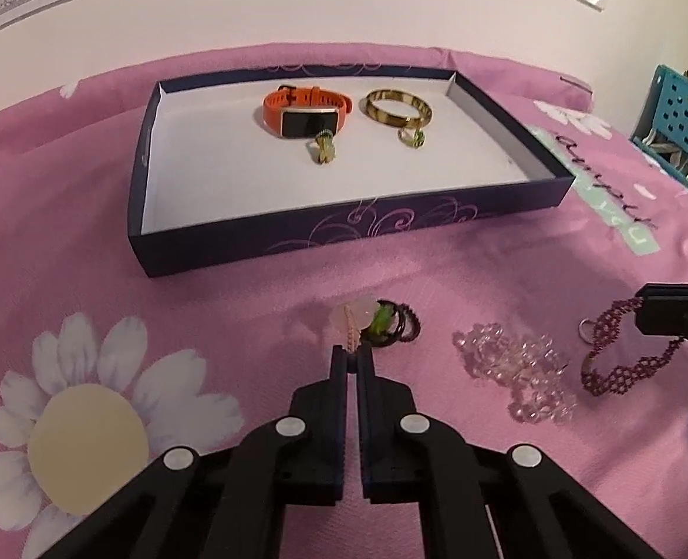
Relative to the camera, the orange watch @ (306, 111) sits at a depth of 233 mm.
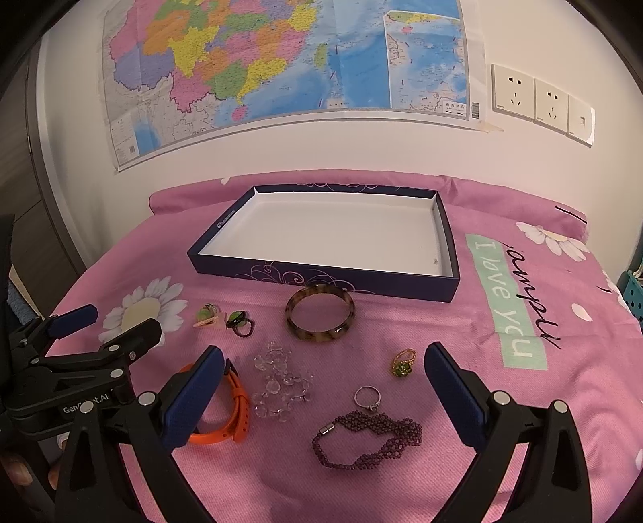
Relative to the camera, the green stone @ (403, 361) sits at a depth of 170 mm.
